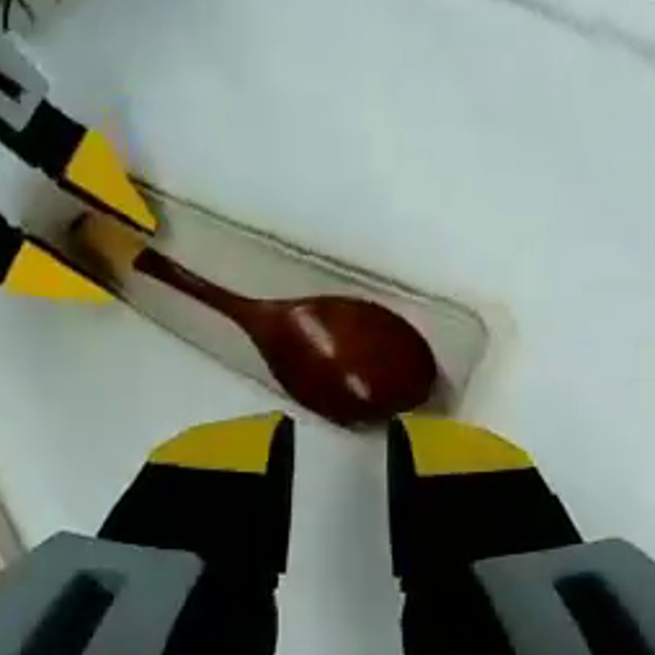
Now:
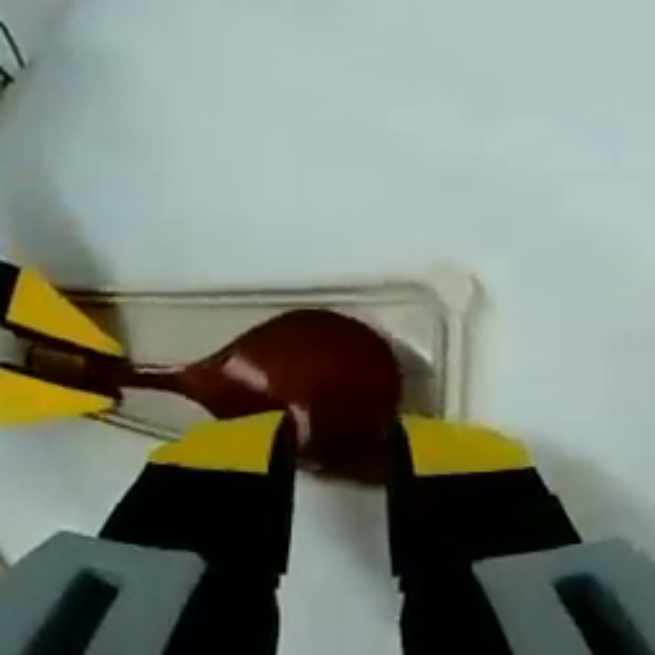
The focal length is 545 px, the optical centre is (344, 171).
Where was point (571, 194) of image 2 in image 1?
[593, 264]
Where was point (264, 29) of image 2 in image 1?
[385, 32]
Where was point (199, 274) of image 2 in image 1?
[268, 213]
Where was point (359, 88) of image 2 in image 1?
[456, 118]
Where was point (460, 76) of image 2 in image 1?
[540, 143]
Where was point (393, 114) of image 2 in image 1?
[478, 150]
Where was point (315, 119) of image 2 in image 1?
[412, 128]
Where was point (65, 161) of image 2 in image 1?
[152, 64]
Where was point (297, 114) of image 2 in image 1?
[397, 117]
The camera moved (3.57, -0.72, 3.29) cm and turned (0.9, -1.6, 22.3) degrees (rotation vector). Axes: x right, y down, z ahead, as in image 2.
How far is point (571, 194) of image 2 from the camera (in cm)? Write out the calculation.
Same point in image 1: (593, 264)
Lens distortion: too large to triangulate
Estimated depth ≈ 13.1 cm
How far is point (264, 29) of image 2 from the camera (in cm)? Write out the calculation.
Same point in image 1: (385, 32)
Lens distortion: small
Corrected for the turn = (385, 32) rotated by (-0.9, 1.6, -22.3) degrees = (346, 33)
Parallax in x = 346 - 264 = 82 px
Pixels from centre = 346 - 344 = 2 px
Depth = (focal length * move right - pixels from centre * move ahead) / parallax = (545 * 3.57 - 2 * 3.29) / 82 = (1945.65 - 6.58) / 82 = 1939.07 / 82 = 23.6 cm
